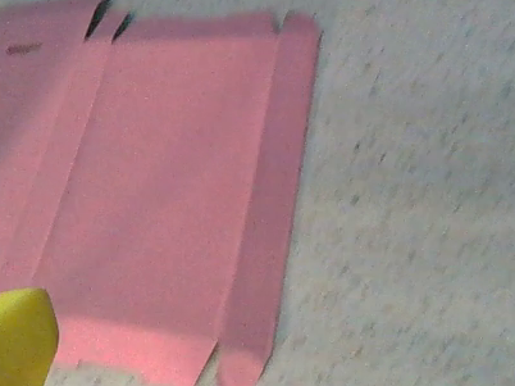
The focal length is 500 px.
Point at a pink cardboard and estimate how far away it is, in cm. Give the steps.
Position in the image: (112, 167)
Edge pixels: (66, 363), (118, 13)
Apparent size = √((118 − 66)² + (363 − 13)²) = 354 px
Physical size ≈ 25.5 cm
Depth = focal length × physical size ÷ apparent size = 500 × 25.5 ÷ 354 = 36.0 cm
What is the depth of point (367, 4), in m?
0.33
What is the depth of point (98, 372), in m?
0.28
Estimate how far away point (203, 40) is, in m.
0.36
